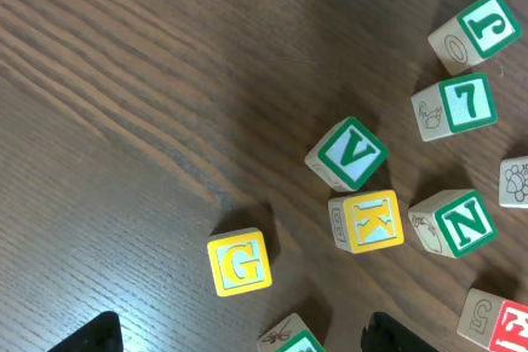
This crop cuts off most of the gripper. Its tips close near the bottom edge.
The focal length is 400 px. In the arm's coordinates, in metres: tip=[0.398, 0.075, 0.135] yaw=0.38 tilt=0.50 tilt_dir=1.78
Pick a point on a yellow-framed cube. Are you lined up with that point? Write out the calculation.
Yellow-framed cube: at (235, 248)
Spot straight below the gripper: (218, 268)
Offset right in the image: about 0.009 m
Offset up in the image: about 0.010 m
Image right, in the arm's axes = (cos(yaw), sin(yaw)) = (cos(0.38), sin(0.38)) = (0.929, 0.371)
Image up, in the arm's axes = (-sin(yaw), cos(yaw)) = (-0.371, 0.929)
Move = offset right * image right + offset up * image up = 0.009 * (0.929, 0.371) + 0.010 * (-0.371, 0.929) = (0.005, 0.013) m
Target = tip + move = (0.398, 0.075) + (0.005, 0.013) = (0.403, 0.088) m
Distance to move = sqrt(0.005^2 + 0.013^2) = 0.014 m
Lined up (within 0.02 m)? 0.014 < 0.02, so yes
